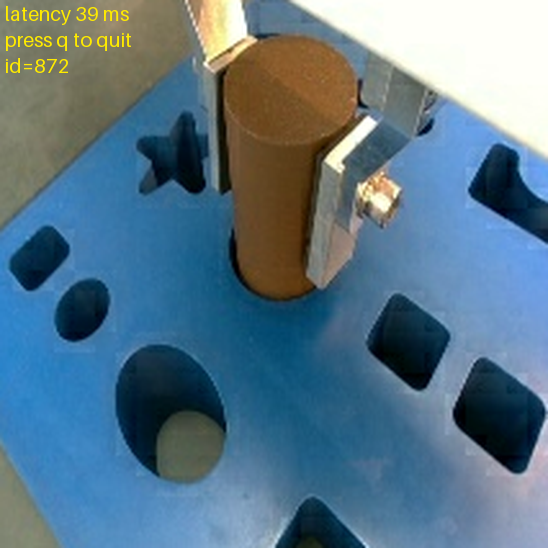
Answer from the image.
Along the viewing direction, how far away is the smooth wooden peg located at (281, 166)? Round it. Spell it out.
Five inches
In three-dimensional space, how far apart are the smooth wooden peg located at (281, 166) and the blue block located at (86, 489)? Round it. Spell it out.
Four inches
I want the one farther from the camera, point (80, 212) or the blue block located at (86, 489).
Point (80, 212)
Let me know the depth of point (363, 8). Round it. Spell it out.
Three inches
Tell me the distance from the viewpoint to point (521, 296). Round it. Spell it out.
Six inches
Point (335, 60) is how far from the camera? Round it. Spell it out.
Five inches
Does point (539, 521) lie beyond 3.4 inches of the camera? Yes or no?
Yes
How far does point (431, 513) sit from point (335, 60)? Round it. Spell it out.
Four inches
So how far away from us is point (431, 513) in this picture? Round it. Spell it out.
Five inches
